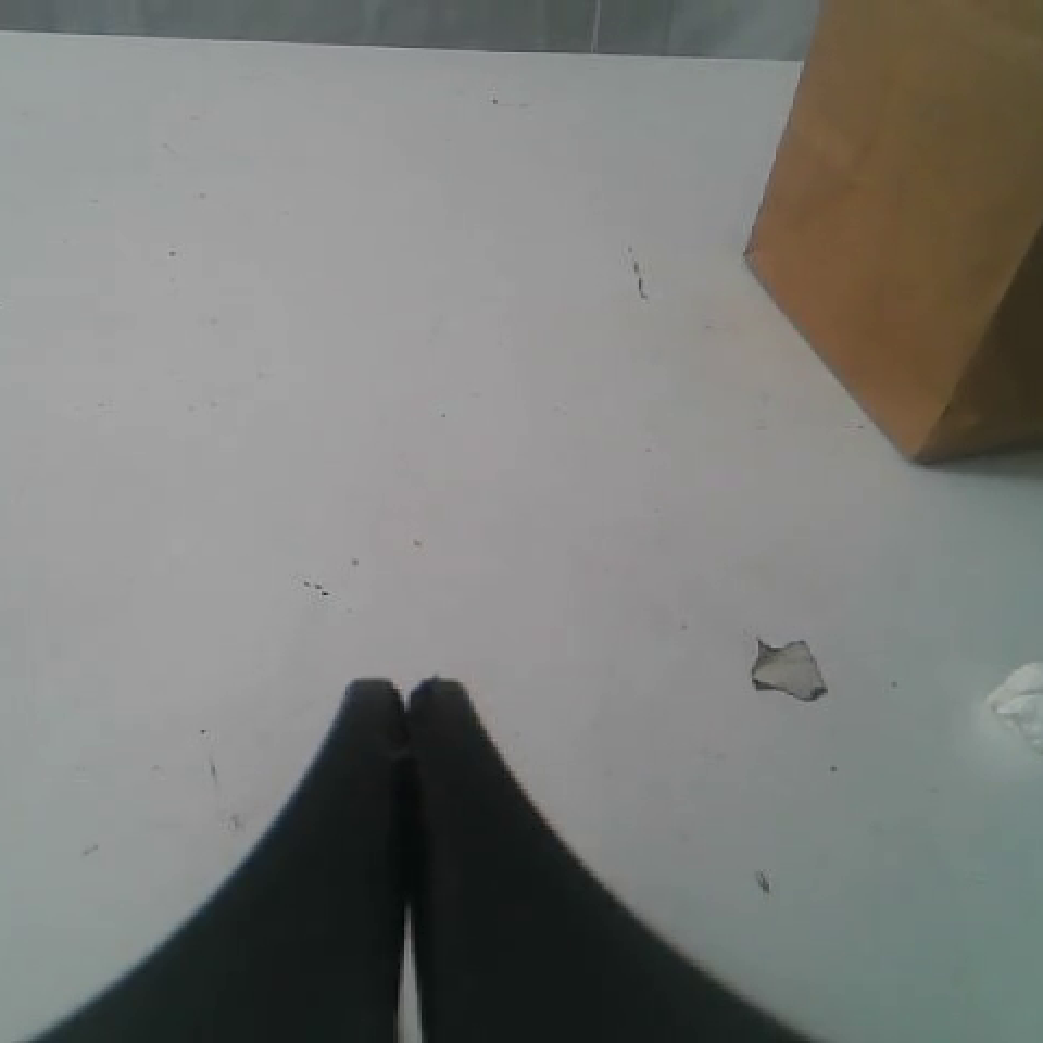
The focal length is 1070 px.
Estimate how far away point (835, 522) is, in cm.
35.5
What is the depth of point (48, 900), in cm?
24.9
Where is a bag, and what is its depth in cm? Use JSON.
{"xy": [922, 229], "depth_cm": 35.7}
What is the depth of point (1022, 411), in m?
0.36
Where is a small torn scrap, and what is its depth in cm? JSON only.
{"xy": [787, 668], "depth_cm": 30.8}
